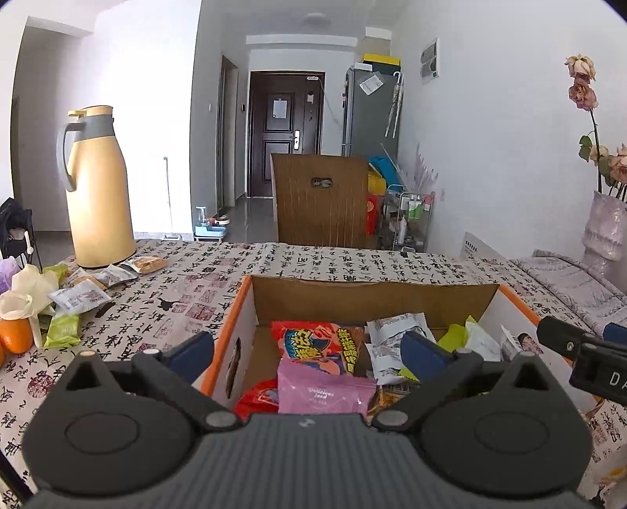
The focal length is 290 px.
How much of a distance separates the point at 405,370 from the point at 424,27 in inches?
106.77

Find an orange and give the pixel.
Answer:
(16, 337)

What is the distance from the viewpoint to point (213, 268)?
0.50m

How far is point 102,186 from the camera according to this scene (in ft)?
1.41

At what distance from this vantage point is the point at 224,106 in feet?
10.96

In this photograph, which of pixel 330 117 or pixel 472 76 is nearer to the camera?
pixel 472 76

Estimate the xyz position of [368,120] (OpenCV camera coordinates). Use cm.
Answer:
(61.5, -144.2, 268.4)

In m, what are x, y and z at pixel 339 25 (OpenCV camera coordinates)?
(0.417, -3.189, 2.981)

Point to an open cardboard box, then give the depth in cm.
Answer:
(372,288), 33.2 cm

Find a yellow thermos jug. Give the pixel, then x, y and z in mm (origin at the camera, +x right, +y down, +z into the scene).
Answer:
(98, 188), at (-386, -136, 426)

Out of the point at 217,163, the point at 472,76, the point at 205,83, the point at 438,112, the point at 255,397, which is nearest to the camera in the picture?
the point at 255,397

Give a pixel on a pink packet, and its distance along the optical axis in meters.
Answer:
(325, 392), 0.188 meters

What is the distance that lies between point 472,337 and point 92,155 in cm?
63.5

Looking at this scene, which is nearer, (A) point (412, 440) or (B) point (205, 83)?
(A) point (412, 440)

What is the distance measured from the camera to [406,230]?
202.9cm

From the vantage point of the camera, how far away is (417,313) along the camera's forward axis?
34.5cm

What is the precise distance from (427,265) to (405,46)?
289.5 centimetres

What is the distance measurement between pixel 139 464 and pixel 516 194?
4.493 ft

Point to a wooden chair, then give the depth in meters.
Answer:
(321, 200), 1.121 meters

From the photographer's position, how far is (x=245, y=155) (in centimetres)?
433.2

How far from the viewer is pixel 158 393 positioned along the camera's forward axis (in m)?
0.07

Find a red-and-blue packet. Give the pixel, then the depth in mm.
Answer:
(318, 345), 284 mm

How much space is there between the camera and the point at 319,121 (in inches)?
167.23
